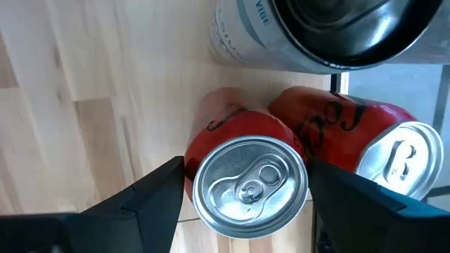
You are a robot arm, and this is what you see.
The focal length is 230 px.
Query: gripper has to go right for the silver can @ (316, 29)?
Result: Yes
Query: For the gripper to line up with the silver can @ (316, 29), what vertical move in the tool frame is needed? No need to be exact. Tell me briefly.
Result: Move 6 centimetres up.
